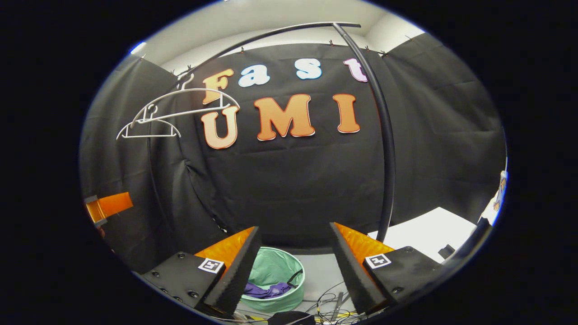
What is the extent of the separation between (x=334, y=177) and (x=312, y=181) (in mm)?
152

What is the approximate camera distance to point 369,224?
1.03 meters

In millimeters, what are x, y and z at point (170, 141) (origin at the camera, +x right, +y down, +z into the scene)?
(-874, -207, 777)

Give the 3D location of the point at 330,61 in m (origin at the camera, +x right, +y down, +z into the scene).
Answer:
(0.318, -0.941, 0.834)

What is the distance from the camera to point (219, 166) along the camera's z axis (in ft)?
3.18

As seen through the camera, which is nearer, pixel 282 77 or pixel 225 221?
pixel 282 77

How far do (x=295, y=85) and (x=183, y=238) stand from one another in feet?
4.93

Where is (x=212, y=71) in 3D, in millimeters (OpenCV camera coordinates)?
(-656, -899, 831)

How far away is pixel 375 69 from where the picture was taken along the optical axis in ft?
2.67

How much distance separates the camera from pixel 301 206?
1.01 metres

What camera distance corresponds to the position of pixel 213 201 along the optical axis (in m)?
1.04

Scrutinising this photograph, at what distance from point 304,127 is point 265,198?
24.05 inches

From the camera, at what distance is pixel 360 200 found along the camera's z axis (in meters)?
0.97

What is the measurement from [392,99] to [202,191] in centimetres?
173.4

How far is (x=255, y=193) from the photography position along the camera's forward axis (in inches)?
39.14

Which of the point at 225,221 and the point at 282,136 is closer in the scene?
the point at 282,136

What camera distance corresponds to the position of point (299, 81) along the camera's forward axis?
843 mm

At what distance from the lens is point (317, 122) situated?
2.858 feet

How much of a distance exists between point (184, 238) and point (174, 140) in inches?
33.66

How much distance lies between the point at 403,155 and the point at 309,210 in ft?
2.86

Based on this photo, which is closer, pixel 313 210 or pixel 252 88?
pixel 252 88
